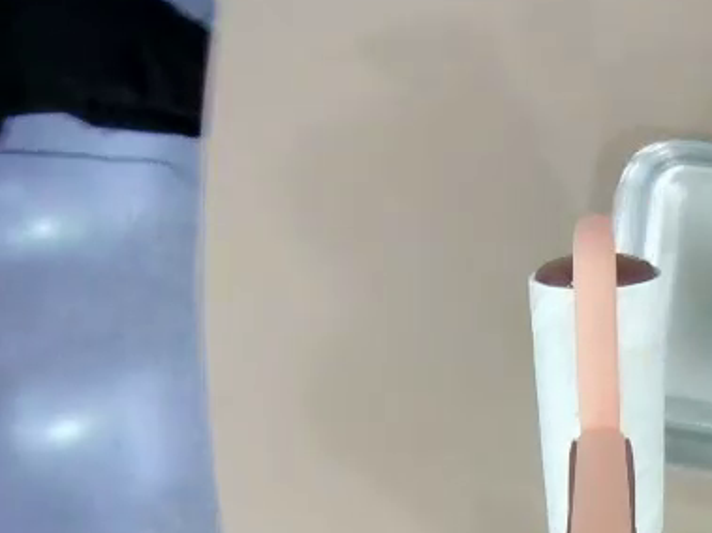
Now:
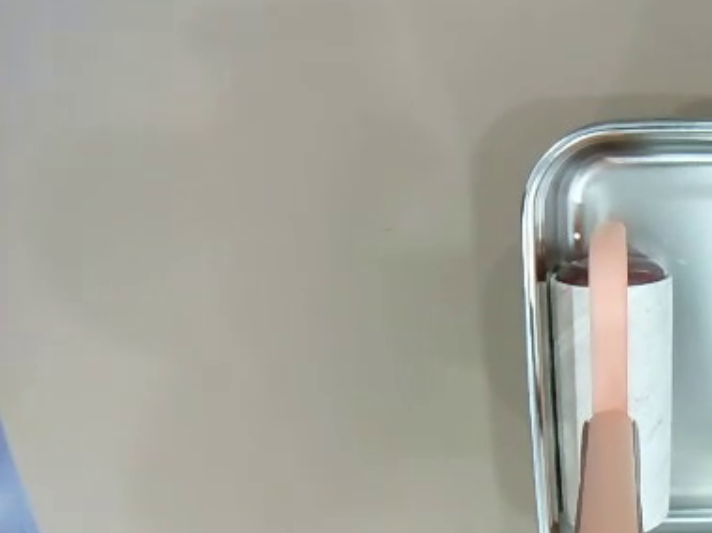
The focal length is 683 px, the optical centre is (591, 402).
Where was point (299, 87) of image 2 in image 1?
[500, 95]
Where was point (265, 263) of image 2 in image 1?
[456, 203]
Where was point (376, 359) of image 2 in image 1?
[517, 278]
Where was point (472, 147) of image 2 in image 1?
[604, 152]
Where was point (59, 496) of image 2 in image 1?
[243, 348]
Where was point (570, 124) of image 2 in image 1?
[667, 148]
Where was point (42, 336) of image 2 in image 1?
[269, 226]
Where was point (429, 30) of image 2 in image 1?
[588, 76]
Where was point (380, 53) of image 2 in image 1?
[556, 84]
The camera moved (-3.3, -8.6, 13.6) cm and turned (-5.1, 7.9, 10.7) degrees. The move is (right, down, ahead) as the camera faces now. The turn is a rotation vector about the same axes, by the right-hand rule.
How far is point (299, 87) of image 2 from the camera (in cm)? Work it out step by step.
Same point in image 1: (500, 95)
Lens distortion: too large to triangulate
Depth ≈ 24.6 cm
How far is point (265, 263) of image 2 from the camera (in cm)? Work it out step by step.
Same point in image 1: (456, 203)
Lens distortion: too large to triangulate
Depth ≈ 27.5 cm
